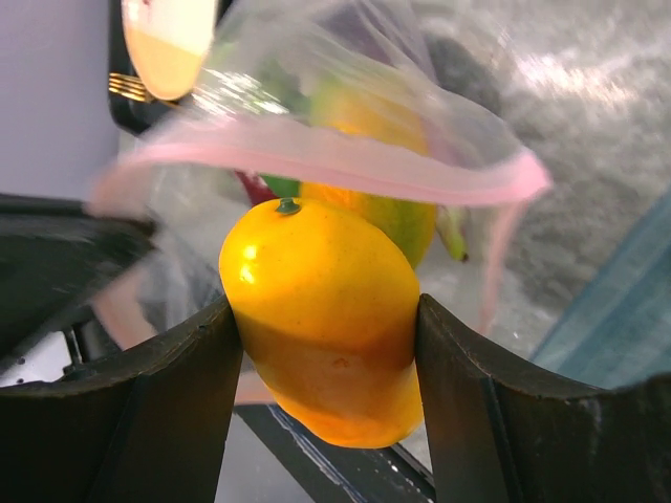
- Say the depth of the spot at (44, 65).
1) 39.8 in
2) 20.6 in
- 2)
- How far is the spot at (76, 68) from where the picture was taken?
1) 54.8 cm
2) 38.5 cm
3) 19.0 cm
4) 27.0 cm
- 1)
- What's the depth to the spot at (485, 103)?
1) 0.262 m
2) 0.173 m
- 1)
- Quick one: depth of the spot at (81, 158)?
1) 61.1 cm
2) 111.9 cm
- 1)
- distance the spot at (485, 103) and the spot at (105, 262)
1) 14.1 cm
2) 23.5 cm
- 2)
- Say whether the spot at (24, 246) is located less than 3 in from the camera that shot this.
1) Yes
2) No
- 2)
